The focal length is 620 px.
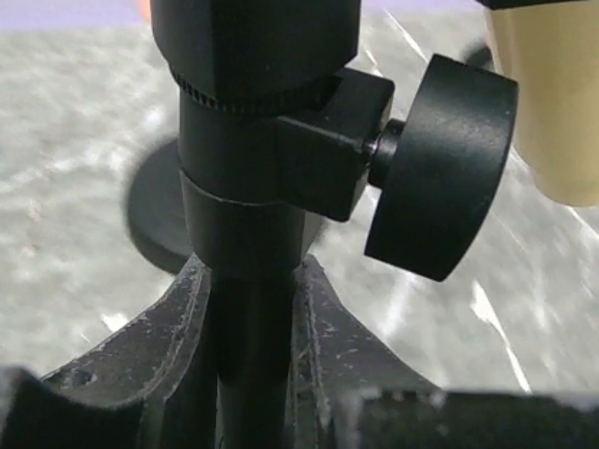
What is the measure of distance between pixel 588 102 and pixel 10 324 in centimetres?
26.4

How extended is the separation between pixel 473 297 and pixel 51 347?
0.203 m

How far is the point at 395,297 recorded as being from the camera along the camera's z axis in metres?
0.312

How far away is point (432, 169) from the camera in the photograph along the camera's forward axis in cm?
8.3

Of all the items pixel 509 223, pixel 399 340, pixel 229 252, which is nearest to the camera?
pixel 229 252

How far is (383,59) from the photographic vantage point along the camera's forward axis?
45.6 cm

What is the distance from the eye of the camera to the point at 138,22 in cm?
47.2

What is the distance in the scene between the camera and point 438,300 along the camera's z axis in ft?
1.027

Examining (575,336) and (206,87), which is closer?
(206,87)

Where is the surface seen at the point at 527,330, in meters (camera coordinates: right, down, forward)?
(0.110, 0.051, 0.304)

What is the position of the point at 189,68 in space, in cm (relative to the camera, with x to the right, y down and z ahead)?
(-1.4, -2.0, 7.8)

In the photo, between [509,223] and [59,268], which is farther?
[509,223]

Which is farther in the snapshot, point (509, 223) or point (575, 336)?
point (509, 223)

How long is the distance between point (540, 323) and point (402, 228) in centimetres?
24.7

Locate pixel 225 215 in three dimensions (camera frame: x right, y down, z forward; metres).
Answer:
(-0.011, -0.001, 0.095)

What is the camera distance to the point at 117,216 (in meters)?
0.337

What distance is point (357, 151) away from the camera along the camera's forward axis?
81mm

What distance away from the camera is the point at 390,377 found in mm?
80

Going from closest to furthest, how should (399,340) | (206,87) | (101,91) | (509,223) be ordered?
(206,87), (399,340), (509,223), (101,91)

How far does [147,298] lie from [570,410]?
0.283 metres

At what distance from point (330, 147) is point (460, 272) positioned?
0.846 ft

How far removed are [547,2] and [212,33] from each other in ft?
0.163

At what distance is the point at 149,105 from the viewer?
40.4cm
